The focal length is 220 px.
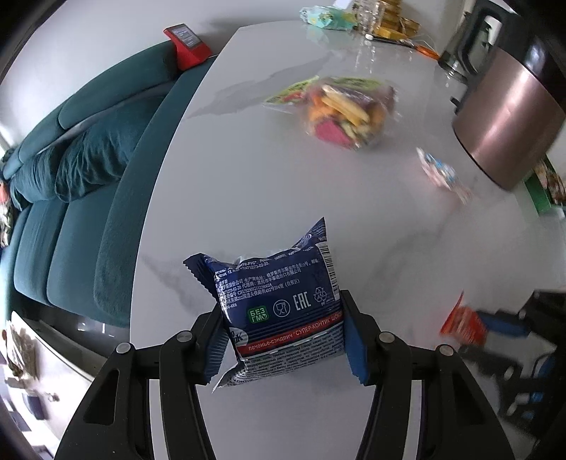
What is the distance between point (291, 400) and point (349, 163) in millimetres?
183

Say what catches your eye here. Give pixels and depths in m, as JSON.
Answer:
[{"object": "blue pack", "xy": [283, 311], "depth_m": 0.086}, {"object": "table", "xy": [269, 184], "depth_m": 0.165}]

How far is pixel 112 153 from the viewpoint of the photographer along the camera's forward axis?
22.76 inches

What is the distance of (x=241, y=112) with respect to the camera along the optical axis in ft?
0.678

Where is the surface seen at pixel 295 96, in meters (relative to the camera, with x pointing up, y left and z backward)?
(0.137, -0.010, -0.177)

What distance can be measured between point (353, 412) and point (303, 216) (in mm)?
140

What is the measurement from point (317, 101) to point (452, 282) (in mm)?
184

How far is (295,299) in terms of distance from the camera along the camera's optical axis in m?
0.089

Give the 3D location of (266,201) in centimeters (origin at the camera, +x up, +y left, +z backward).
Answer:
(2.8, 1.3, -15.9)

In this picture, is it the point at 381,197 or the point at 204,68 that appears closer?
the point at 381,197

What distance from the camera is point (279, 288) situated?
9.0cm

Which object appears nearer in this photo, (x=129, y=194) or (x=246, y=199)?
(x=246, y=199)

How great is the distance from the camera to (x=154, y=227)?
15.2 centimetres

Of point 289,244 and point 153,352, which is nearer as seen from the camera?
point 153,352

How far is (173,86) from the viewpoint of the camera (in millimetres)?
482

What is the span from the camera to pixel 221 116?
0.674 ft

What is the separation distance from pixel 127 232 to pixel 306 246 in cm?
33.5

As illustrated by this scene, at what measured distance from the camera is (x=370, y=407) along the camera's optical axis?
99 millimetres
